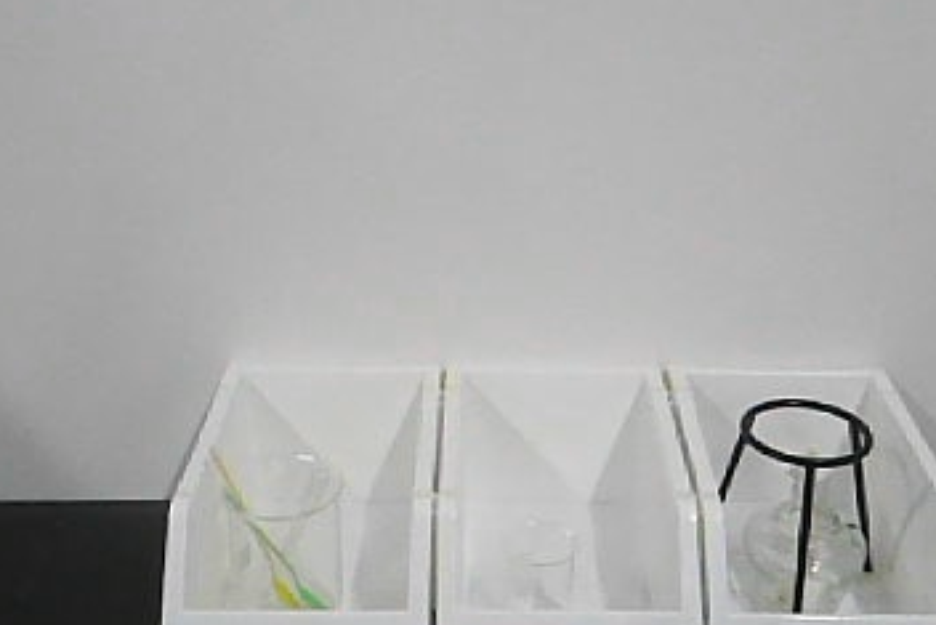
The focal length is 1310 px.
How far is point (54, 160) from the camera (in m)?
0.876
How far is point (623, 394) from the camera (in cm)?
93.4
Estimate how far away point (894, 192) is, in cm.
88.6
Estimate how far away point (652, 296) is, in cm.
91.7
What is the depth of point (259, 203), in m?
0.888
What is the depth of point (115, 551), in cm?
92.6
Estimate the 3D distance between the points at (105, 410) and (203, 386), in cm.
7.7
